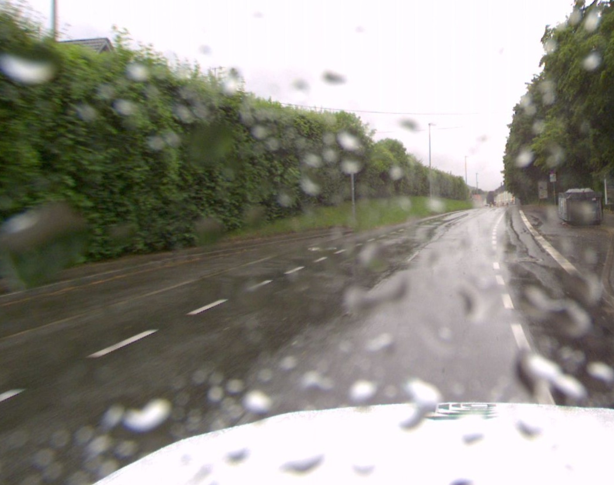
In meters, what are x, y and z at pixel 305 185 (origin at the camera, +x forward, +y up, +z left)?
(23.94, 2.37, -0.12)

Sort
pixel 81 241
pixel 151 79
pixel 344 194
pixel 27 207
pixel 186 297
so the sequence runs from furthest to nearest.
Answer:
pixel 344 194, pixel 186 297, pixel 151 79, pixel 81 241, pixel 27 207

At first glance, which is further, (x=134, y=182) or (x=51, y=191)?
(x=134, y=182)

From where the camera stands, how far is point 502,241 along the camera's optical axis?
56.6 feet

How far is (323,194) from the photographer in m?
26.7

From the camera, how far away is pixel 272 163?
21.3 m

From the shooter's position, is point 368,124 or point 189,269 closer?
point 189,269

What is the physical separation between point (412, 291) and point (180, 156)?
8.78 metres

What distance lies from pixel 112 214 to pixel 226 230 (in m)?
5.36

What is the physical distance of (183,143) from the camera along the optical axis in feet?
52.5

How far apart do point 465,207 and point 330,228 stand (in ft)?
161

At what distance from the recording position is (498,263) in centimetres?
1161

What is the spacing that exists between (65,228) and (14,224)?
3.09ft

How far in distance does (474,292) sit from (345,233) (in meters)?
14.5

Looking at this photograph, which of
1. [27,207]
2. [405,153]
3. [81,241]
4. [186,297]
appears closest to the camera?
[27,207]

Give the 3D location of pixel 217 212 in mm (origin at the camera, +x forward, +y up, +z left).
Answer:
(17925, 923, 2445)

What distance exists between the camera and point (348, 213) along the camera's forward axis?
1096 inches

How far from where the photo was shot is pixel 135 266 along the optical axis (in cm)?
1349

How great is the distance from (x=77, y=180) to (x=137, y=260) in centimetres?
226

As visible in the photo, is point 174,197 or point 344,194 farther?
point 344,194

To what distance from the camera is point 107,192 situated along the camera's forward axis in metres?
13.7

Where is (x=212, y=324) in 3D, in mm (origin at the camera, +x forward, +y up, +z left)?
(17743, -2278, 2486)

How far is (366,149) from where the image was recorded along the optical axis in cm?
3097
